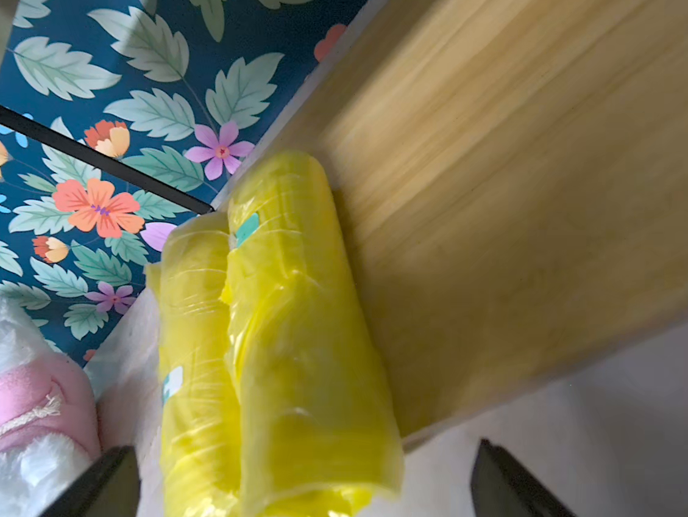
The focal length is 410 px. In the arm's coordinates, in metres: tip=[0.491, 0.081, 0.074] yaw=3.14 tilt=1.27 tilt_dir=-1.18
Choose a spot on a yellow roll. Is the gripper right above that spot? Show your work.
Yellow roll: at (320, 434)
Going straight down, the gripper lands at: (368, 480)
Error right in the picture ≈ -0.007 m
Error up in the picture ≈ 0.010 m
Picture right, in the arm's axes = (cos(yaw), sin(yaw)) = (cos(3.14), sin(3.14)) = (-1.000, 0.002)
Picture up, in the arm's axes = (-sin(yaw), cos(yaw)) = (-0.002, -1.000)
Move = error right × picture right + error up × picture up = -0.007 × (-1.000, 0.002) + 0.010 × (-0.002, -1.000) = (0.007, -0.010) m
Target = tip + move = (0.491, 0.081) + (0.007, -0.010) = (0.498, 0.071) m
Length of the move = √(0.007² + (-0.010)²) = 0.012 m
Lined up (within 0.02 m)? 0.012 < 0.02, so yes
